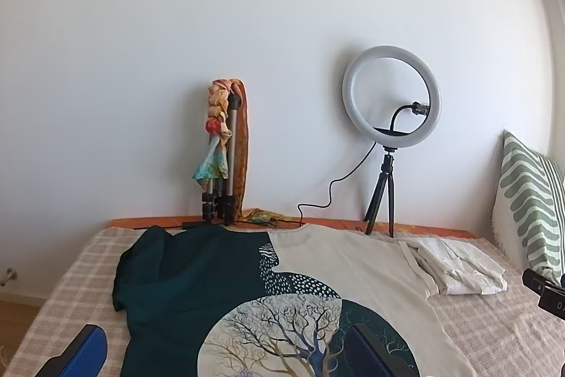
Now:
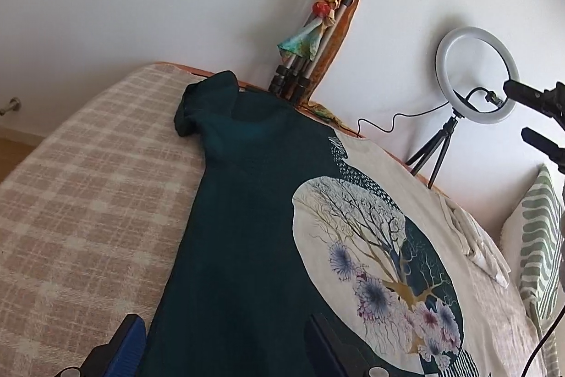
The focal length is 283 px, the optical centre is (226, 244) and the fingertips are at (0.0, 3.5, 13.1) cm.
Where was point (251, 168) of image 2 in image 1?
[167, 328]
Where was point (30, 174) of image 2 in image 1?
[19, 366]
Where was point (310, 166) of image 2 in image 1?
[231, 297]
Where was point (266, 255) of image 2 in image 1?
out of view
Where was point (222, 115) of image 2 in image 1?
[145, 283]
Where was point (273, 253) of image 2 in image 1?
out of view
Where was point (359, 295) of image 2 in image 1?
out of view
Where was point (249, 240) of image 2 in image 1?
out of view
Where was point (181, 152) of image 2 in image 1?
[115, 328]
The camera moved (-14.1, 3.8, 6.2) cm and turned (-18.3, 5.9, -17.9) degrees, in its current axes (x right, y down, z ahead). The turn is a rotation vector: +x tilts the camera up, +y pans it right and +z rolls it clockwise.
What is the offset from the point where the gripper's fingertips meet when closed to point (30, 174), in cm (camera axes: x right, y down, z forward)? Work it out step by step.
Same point in image 1: (19, 366)
Lens distortion: too large to triangulate
Estimated depth ≈ 18.6 cm
Right of the camera ≈ -16.1 cm
Down from the camera ≈ -5.7 cm
From the fingertips = (right, down, depth) − fingertips = (-16.1, -5.7, 18.6) − (0.0, 3.5, 13.1) = (-16.1, -9.2, 5.5) cm
Between the fingers? no
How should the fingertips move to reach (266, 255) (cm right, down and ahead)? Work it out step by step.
Same point in image 1: out of view, so can't triangulate
Estimated depth ≈ 20.3 cm
Right of the camera = (x − centre x) × depth ÷ focal length = (266 − 226) × 20.3 ÷ 283 = 2.9 cm
Down from the camera = (y − centre y) × depth ÷ focal length = (255 − 244) × 20.3 ÷ 283 = 0.8 cm
From the fingertips = (right, down, depth) − fingertips = (2.9, 0.8, 20.3) − (0.0, 3.5, 13.1) = (2.9, -2.7, 7.2) cm
Between the fingers? no
